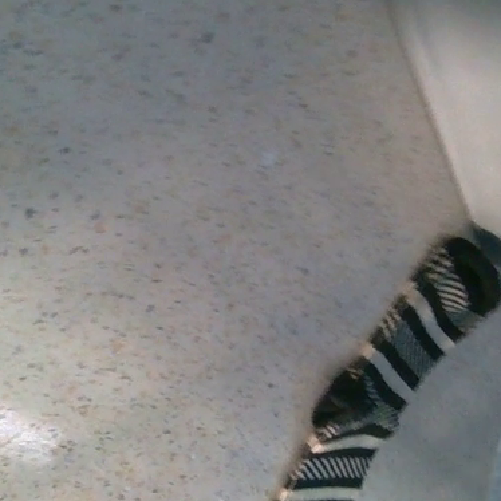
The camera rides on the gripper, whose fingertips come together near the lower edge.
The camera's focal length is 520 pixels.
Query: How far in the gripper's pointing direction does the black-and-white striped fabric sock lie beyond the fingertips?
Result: 26.6 centimetres
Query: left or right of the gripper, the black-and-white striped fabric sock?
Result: Right
